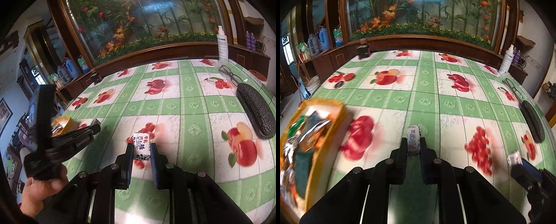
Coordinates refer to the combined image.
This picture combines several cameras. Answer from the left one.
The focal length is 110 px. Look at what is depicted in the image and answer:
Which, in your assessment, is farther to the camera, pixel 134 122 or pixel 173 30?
pixel 173 30

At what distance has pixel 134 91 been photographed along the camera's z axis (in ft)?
1.110

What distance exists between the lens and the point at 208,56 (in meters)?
0.819

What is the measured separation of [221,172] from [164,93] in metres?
0.235

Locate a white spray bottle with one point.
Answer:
(222,43)

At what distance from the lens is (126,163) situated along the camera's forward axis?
7.8 centimetres

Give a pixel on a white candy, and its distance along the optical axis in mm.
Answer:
(141, 146), 117 mm

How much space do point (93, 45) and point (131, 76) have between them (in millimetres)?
1167

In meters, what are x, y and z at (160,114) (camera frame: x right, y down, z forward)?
(0.043, -0.009, 0.228)

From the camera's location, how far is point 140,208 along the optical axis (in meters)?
0.110

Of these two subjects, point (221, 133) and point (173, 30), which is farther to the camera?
point (173, 30)

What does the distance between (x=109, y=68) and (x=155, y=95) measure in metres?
1.176

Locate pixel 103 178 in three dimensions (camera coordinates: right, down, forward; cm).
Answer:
(-2.5, 4.0, 6.0)

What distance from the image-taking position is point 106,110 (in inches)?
12.32

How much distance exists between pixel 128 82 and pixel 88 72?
1229 mm

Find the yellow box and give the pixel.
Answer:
[63,125]

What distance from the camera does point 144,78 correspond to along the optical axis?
1.272 ft

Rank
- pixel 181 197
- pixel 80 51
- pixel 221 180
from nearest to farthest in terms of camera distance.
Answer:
pixel 181 197 → pixel 221 180 → pixel 80 51

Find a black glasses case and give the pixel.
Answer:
(255, 110)

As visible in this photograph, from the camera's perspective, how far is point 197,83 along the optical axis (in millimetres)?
262

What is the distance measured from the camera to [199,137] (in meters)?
0.161
